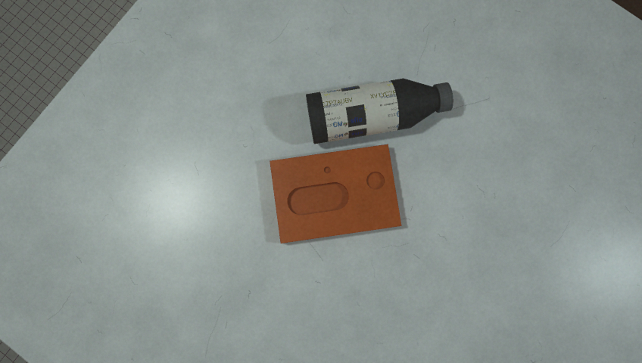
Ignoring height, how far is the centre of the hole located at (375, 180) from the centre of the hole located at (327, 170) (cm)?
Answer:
5.2
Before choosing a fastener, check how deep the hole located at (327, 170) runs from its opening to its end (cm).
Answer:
0.3
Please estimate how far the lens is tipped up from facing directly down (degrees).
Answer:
7
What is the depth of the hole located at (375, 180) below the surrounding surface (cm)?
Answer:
0.4
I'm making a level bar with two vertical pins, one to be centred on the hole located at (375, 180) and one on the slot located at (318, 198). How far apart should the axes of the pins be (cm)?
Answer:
6.3
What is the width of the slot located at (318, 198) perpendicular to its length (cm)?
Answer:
3.0
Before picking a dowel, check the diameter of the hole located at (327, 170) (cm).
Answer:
0.7
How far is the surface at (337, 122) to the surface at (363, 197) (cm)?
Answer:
8.4
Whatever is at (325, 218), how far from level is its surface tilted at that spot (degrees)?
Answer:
0
